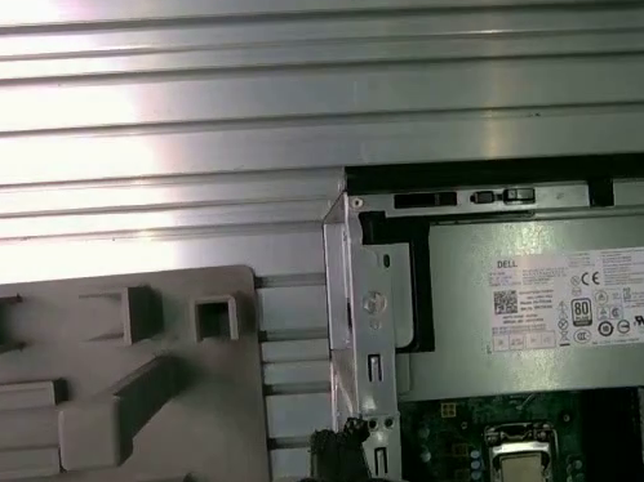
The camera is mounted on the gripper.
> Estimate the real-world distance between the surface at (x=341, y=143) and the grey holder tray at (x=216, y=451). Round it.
24 centimetres
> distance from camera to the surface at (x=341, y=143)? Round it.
38 centimetres
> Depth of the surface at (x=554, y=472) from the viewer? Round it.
36 centimetres
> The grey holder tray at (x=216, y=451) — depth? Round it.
36 centimetres
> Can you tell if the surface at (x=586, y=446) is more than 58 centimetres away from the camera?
nope
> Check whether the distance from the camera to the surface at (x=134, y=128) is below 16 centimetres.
nope
